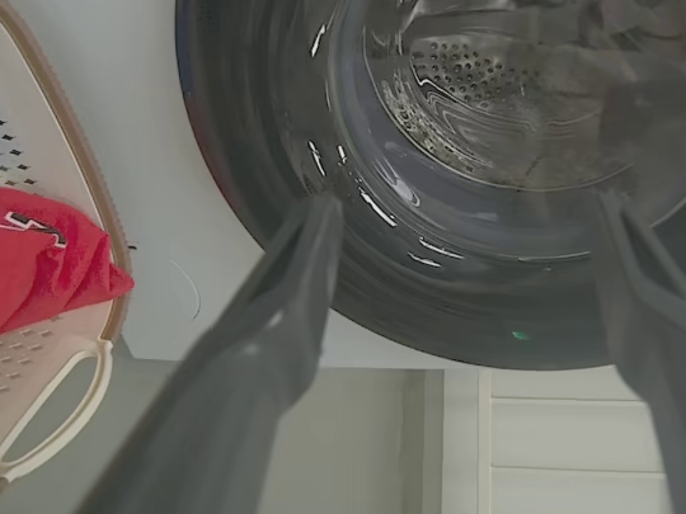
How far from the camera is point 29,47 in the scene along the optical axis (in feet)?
1.511

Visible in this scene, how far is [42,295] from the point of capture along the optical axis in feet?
1.684

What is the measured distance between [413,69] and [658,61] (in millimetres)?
196

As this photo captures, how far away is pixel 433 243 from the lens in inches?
21.22

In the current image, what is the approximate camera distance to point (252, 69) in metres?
0.453

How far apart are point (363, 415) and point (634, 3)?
4.153 ft

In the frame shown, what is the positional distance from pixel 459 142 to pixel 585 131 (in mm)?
110

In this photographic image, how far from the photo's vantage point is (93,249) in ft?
1.737

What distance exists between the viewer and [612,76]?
1.411ft

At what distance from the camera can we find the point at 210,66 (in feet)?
1.493

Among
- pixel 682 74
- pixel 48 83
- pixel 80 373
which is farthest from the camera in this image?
pixel 80 373

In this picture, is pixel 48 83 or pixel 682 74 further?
pixel 48 83

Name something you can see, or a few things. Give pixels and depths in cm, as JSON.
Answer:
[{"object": "door", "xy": [545, 46], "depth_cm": 44.3}]

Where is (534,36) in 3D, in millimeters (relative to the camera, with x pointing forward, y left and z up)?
(442, -142, 168)

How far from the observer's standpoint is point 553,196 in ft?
1.698

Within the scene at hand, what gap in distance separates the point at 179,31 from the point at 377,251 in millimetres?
222

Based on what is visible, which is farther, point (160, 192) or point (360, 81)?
point (160, 192)

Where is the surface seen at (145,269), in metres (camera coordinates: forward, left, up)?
(0.674, 0.188, -0.009)
